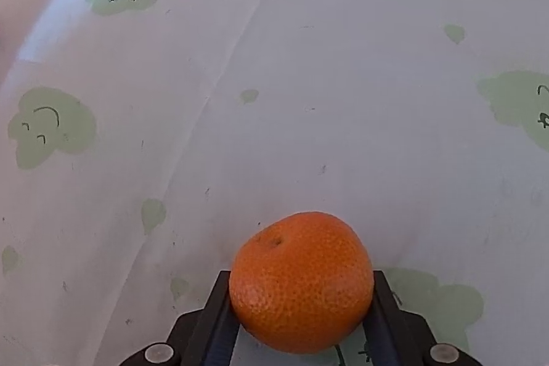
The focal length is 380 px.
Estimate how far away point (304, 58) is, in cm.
16.2
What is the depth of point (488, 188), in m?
0.134
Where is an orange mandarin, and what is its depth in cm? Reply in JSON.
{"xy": [302, 281], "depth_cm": 9.2}
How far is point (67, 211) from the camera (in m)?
0.140
